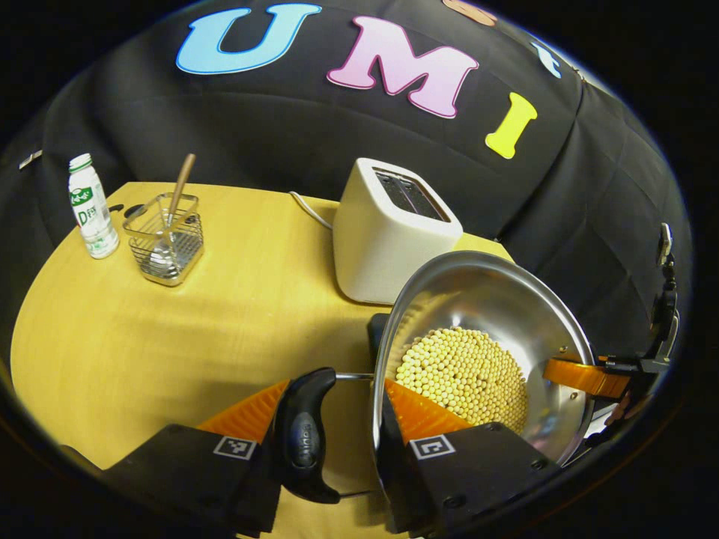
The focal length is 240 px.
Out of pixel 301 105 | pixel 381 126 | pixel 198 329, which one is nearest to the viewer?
pixel 198 329

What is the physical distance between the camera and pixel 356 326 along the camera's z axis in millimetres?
326

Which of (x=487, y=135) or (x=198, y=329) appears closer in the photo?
(x=198, y=329)

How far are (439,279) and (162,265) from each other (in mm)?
326

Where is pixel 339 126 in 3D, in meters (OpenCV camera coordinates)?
(-0.041, -0.408, 0.510)

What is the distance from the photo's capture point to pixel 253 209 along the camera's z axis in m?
0.450

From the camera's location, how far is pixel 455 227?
0.275m

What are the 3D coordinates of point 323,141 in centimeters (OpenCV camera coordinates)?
(-8.3, -37.3, 53.4)

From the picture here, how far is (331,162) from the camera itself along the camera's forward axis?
58.7 cm

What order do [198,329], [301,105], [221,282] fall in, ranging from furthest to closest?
[301,105] > [221,282] > [198,329]

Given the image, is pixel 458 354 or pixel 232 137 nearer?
pixel 458 354

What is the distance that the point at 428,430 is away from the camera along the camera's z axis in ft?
0.247

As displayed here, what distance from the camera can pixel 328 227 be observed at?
1.573ft

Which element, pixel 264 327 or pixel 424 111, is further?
pixel 424 111

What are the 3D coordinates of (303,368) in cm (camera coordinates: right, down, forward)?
(-6.3, 13.0, 25.4)

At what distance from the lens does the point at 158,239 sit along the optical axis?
8.09 inches

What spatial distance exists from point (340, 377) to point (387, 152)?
2.086 ft

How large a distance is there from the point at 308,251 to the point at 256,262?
0.094 metres

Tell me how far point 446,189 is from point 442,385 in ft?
2.283

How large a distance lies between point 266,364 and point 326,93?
0.635 m

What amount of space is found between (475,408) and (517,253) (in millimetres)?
1008

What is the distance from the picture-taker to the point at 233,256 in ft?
1.121

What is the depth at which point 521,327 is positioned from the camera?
0.753 ft
